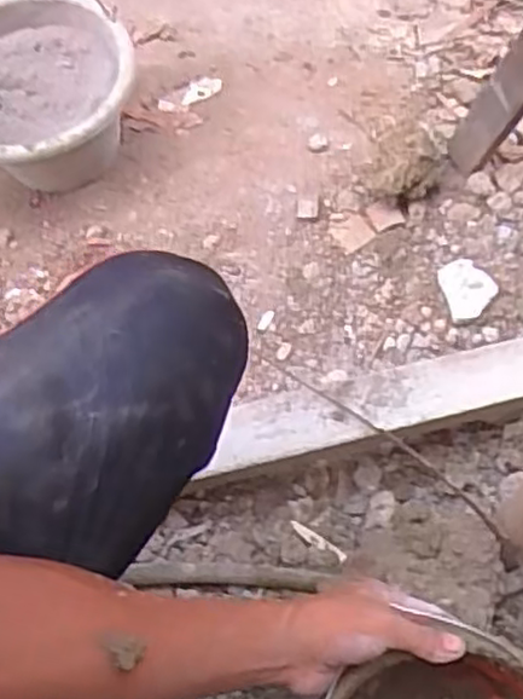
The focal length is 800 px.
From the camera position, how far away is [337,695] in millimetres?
577

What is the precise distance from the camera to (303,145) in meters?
1.14

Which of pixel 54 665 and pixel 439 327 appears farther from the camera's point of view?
pixel 439 327

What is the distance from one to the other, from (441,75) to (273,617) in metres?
0.91

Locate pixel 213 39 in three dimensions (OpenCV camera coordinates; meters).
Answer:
(-0.072, -0.468, 1.206)

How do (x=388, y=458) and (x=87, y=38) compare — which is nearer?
(x=388, y=458)

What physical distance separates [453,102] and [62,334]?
0.85 m

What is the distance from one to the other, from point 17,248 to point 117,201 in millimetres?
145

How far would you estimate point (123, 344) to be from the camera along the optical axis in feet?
1.51

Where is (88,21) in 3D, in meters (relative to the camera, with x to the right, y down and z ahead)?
(-0.221, -0.422, 1.036)

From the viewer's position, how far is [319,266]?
1.04 meters

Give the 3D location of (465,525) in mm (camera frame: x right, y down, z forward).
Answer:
(198, 170, 766)

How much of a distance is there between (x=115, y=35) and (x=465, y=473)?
0.71 metres

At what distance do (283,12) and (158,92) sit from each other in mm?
243

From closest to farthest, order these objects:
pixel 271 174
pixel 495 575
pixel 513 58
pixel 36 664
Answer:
pixel 36 664 → pixel 495 575 → pixel 513 58 → pixel 271 174

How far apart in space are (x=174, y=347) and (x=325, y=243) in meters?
0.62

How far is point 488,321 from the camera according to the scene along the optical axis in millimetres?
985

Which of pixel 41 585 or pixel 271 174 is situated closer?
pixel 41 585

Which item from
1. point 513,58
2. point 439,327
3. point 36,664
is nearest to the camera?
point 36,664

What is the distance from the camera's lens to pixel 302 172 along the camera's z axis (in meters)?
1.11

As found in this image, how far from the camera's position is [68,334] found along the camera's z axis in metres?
0.46

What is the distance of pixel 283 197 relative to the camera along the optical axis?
3.557 feet

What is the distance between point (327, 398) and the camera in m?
0.82
